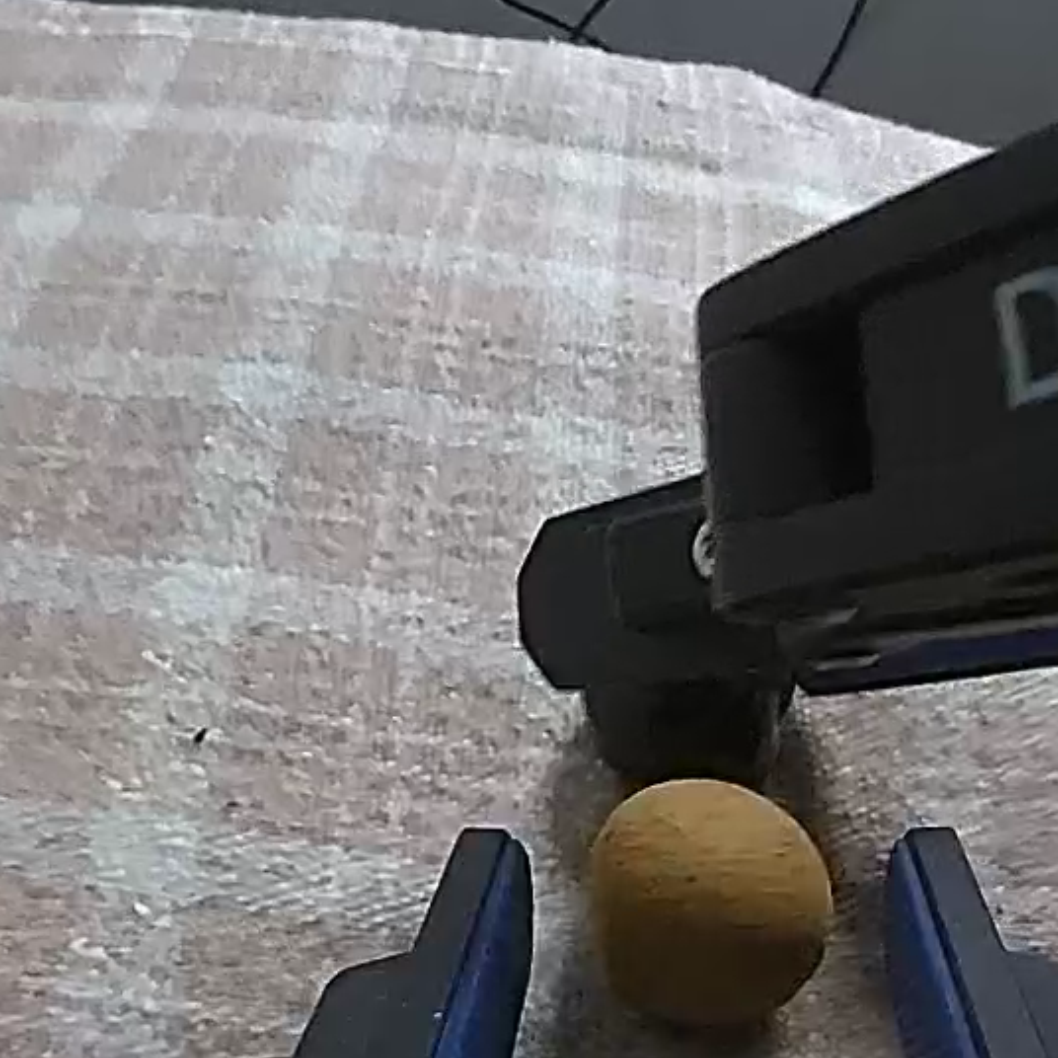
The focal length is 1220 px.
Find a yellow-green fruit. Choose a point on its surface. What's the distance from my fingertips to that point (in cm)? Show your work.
Where the fingertips would meet: at (706, 869), depth ≈ 13.1 cm
Yellow-green fruit: at (705, 891), depth ≈ 11.8 cm
Ahead = object depth - fingertip depth = 11.8 - 13.1 = -1.3 cm
Right of the fingertips ≈ 0.0 cm
Down from the fingertips ≈ -0.1 cm
Distance = √(ahead² + right² + down²) = √((-1.3)² + 0.0² + (-0.1)²) = 1.3 cm
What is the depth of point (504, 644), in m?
0.156
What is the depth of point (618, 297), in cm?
20.9
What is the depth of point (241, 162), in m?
0.209
